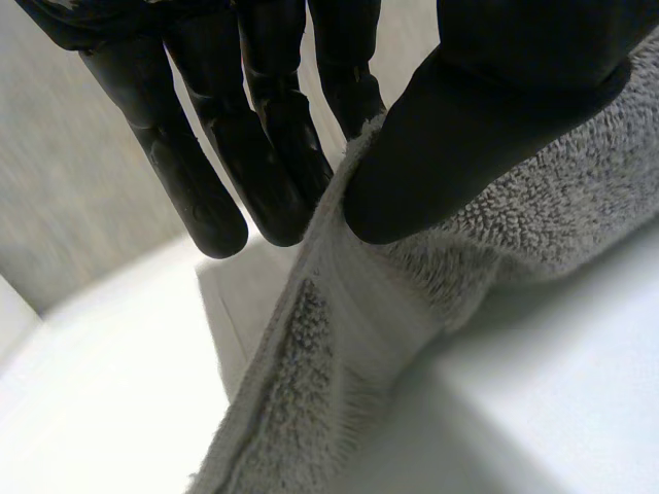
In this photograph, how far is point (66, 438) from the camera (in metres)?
0.266

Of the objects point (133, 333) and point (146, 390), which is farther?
point (133, 333)

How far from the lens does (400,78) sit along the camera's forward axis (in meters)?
0.720

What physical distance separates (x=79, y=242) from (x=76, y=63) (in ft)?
0.860

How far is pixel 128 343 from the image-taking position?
0.362 m

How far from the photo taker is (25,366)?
0.434 m

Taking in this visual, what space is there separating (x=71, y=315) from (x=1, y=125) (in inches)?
11.22

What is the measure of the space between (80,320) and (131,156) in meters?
0.262

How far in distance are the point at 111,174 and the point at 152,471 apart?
21.02 inches

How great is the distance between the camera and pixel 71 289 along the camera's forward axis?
643 millimetres

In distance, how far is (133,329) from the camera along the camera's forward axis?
0.385m

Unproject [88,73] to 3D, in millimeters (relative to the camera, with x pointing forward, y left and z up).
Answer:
(572, 346, 253)

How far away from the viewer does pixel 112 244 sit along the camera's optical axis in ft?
2.114

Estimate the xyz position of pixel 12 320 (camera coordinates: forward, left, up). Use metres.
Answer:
(0.550, 0.436, -0.097)

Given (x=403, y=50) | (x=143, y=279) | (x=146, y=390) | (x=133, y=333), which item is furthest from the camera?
(x=403, y=50)

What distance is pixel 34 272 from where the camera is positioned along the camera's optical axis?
62.0 cm

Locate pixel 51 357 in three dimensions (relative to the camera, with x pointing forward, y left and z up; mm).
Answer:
(421, 293, -113)

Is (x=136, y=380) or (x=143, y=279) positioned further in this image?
(x=143, y=279)

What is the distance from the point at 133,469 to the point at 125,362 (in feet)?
0.439

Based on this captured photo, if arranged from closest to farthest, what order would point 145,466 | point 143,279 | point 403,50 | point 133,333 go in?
point 145,466
point 133,333
point 143,279
point 403,50

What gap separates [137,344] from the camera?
0.351m

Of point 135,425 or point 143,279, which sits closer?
point 135,425

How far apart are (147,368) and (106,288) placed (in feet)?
1.104
